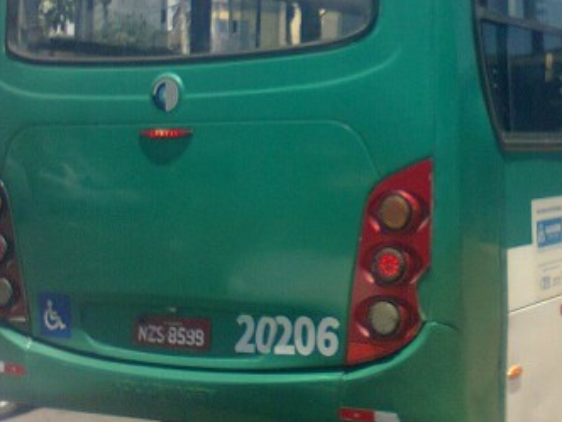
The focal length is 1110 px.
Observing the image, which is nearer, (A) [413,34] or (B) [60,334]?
(A) [413,34]

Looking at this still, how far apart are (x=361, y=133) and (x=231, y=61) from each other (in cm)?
74

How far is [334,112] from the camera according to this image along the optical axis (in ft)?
15.0

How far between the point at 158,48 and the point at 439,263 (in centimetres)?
171

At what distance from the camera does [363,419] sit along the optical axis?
4.54 metres

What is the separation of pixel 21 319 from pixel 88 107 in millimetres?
1094

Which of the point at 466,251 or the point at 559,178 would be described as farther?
the point at 559,178

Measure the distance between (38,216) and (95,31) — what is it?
928mm

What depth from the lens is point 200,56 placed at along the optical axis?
16.3ft

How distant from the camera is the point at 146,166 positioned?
5.04 meters

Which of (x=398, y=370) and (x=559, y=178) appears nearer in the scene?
(x=398, y=370)

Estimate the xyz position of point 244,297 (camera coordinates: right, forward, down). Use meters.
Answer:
(-0.15, 4.79, 0.37)

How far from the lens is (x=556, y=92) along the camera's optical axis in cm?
535

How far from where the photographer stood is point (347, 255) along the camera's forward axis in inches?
178

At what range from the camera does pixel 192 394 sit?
4.88 meters

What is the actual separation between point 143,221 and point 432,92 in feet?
4.88

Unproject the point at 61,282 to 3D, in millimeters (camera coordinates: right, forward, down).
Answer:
(-1030, 5306, 332)

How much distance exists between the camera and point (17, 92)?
5.50 m

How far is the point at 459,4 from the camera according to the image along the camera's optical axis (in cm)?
448

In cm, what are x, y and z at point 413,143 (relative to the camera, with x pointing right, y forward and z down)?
(53, 441, -27)

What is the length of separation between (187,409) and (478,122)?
1771 millimetres
